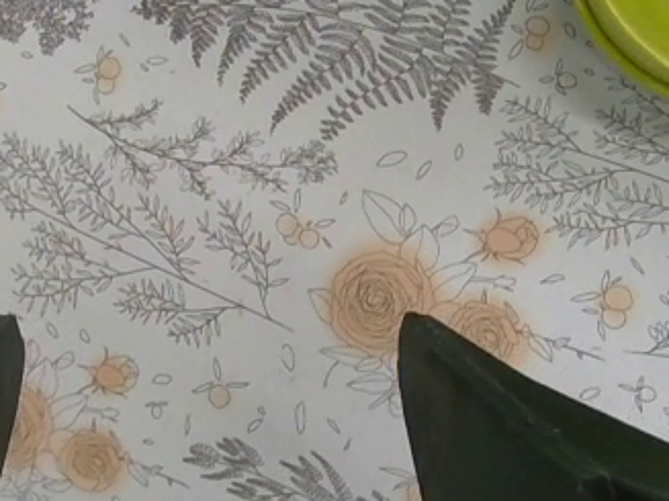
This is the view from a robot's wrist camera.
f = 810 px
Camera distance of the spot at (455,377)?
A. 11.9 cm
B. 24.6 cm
A

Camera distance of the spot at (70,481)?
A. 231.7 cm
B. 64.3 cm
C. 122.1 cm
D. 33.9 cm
D

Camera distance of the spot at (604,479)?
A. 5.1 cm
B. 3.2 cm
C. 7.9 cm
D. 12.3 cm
C

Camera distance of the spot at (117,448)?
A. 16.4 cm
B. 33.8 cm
B

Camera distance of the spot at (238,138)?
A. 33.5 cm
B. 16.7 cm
A

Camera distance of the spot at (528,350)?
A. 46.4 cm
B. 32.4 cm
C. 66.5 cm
B

